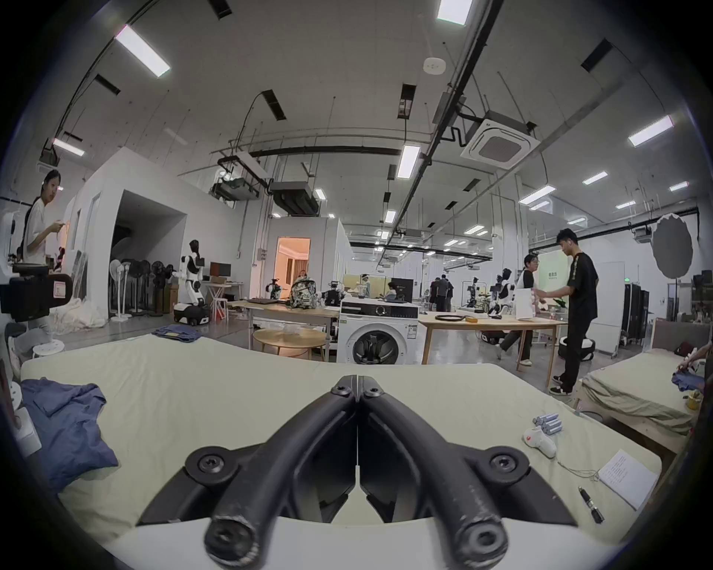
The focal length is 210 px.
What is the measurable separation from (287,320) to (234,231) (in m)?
5.540

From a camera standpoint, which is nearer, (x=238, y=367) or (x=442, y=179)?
(x=238, y=367)

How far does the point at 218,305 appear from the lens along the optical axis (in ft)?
12.759

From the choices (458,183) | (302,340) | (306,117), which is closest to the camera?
(302,340)

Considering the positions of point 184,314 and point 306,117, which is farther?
point 306,117

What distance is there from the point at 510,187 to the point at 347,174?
19.607 ft

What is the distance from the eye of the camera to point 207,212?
14.820ft

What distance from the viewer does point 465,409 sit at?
588mm

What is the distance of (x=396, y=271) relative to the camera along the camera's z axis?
27.254 ft

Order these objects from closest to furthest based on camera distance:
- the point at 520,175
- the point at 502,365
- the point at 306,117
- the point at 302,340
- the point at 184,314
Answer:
the point at 302,340, the point at 502,365, the point at 184,314, the point at 306,117, the point at 520,175

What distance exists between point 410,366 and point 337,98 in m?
5.549

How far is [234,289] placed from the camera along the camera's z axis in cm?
562.3

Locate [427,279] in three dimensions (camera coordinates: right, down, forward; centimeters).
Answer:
(279.2, -22.3, 797.9)

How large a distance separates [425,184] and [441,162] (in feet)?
5.569

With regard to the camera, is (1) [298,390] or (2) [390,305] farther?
(2) [390,305]

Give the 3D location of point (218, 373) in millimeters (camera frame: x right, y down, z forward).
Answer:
(-551, 355, 681)

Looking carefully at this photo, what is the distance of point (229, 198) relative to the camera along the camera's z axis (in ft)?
17.854

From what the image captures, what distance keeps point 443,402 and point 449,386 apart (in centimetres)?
14.8

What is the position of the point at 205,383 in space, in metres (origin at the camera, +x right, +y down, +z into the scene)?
(-0.547, 0.355, 0.583)

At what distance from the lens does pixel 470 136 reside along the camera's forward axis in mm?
2424

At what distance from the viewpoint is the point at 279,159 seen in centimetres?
585.3

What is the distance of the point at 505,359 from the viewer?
8.989 feet

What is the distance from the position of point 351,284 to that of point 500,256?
529.0 cm
